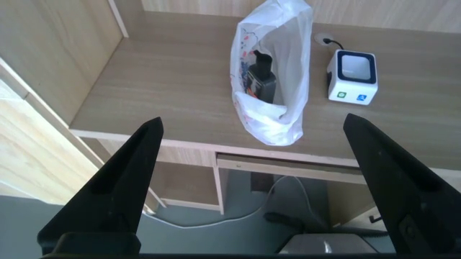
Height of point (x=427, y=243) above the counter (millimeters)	354
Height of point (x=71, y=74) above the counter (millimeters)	68
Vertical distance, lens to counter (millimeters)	435
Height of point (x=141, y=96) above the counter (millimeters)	0
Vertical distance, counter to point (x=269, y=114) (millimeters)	95
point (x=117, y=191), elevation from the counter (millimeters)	354
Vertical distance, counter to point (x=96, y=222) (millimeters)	359
